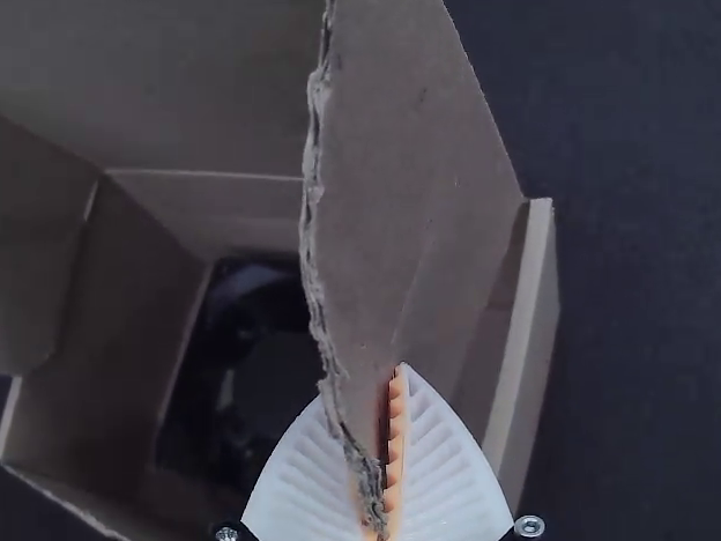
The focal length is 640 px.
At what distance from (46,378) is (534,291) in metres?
0.178

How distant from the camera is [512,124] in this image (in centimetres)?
30.1

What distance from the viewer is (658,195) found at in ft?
0.851

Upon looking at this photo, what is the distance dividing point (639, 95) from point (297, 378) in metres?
0.218

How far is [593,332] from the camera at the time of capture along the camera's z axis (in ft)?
0.795

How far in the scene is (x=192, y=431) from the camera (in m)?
0.265

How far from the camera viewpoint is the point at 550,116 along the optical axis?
29.7cm

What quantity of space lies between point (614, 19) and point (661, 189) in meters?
0.123

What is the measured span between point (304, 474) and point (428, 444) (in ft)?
0.080

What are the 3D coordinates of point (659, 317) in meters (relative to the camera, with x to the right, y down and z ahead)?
(0.122, 0.019, 0.236)

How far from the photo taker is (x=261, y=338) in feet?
0.899

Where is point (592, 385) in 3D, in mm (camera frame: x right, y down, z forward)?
(91, 45, 233)

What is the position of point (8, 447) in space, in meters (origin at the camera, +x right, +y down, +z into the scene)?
(-0.133, 0.066, 0.195)

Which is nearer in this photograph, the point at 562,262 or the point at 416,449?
the point at 416,449

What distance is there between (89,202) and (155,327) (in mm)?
69

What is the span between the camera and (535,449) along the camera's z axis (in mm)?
229

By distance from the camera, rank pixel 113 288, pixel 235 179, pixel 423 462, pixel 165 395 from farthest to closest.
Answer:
pixel 165 395, pixel 113 288, pixel 235 179, pixel 423 462

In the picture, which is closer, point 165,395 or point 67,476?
point 67,476

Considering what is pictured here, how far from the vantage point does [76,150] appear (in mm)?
213

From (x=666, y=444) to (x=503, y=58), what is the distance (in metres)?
0.218

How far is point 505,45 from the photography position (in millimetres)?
328

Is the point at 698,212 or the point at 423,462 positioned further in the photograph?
the point at 698,212

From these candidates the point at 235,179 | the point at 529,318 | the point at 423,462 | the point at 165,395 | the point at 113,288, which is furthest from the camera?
the point at 165,395
